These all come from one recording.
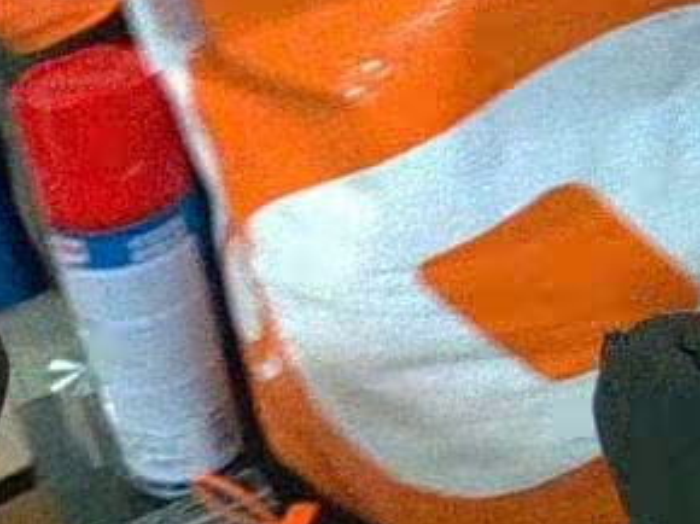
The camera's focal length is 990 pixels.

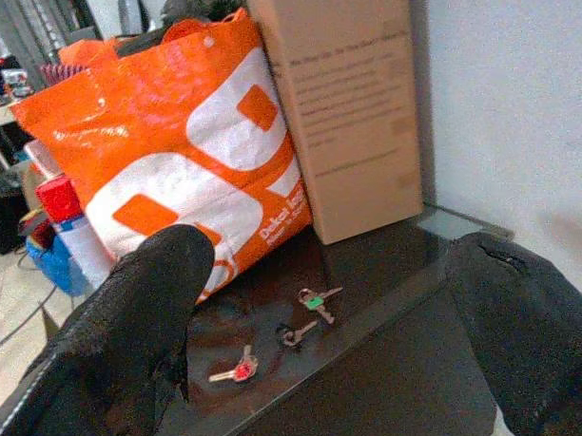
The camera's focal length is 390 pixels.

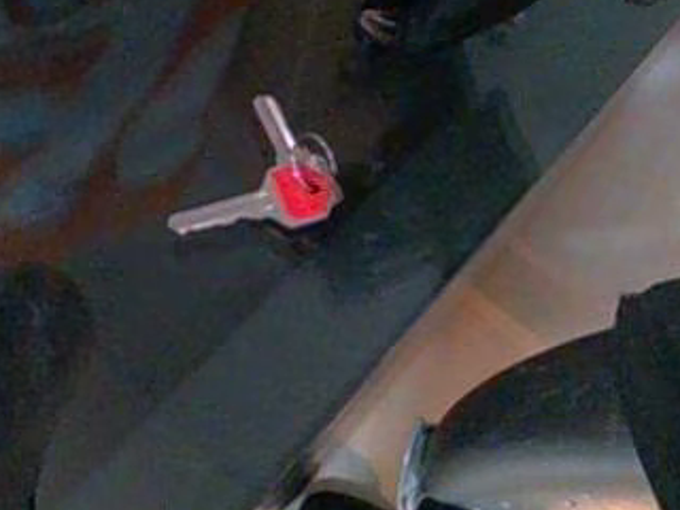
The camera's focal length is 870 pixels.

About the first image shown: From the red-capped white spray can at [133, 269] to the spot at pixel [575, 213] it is 172 millimetres.
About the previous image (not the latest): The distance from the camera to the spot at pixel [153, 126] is 460 millimetres.
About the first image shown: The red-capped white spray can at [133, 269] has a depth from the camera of 369 millimetres.
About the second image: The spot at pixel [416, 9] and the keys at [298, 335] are 467 millimetres apart.
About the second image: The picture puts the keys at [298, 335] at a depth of 470 millimetres.
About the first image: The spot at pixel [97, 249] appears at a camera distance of 363 millimetres.
